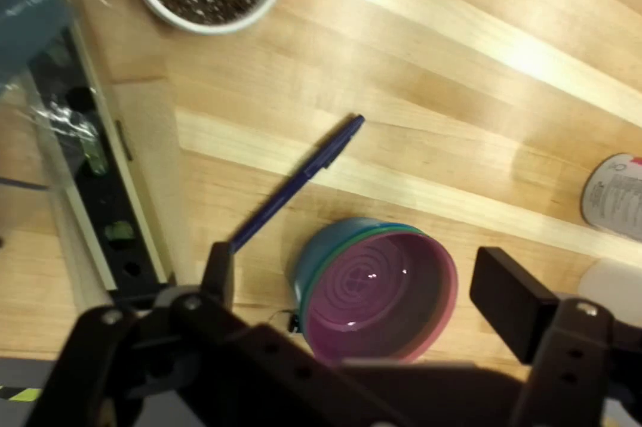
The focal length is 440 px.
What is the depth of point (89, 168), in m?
0.265
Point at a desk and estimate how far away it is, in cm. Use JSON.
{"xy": [466, 117], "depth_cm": 35.6}
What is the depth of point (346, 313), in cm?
37.0
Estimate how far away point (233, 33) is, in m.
0.286
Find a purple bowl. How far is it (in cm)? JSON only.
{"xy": [364, 290], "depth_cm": 36.6}
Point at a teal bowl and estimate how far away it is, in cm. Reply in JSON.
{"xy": [319, 251], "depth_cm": 32.2}
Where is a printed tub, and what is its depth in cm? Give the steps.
Pixel: (624, 197)
Endpoints: (618, 154), (618, 235)
Span in the image = 235 − 154 = 81 px
True span ≈ 7.5 cm
Distance = focal length × true span ÷ span in the image = 440 × 7.5 ÷ 81 = 40.7 cm
